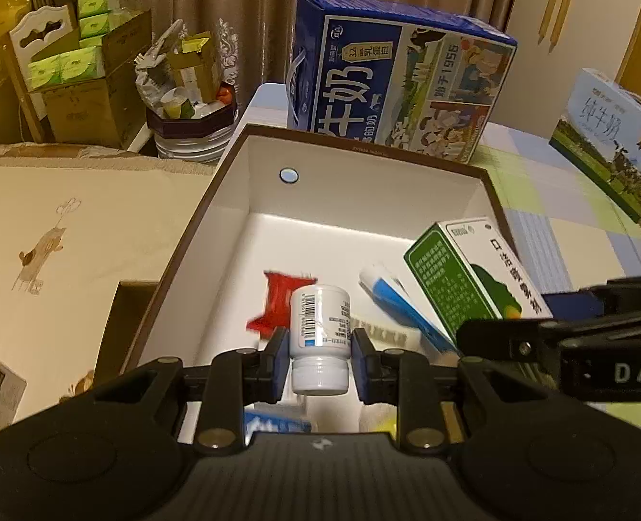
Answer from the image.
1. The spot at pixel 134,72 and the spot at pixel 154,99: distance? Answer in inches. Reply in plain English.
A string stretched from the spot at pixel 134,72 to the spot at pixel 154,99 would measure 6.2 in.
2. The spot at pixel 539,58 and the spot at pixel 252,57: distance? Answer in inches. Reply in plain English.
A string stretched from the spot at pixel 539,58 to the spot at pixel 252,57 would measure 46.4 in.
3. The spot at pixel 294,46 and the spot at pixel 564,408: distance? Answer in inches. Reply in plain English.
A string stretched from the spot at pixel 294,46 to the spot at pixel 564,408 would measure 17.0 in.
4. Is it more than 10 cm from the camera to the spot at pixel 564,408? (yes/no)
No
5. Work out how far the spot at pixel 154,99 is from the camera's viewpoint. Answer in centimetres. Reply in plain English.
The distance from the camera to the spot at pixel 154,99 is 89.2 cm.
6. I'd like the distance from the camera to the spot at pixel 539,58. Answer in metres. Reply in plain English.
The depth of the spot at pixel 539,58 is 0.876 m.
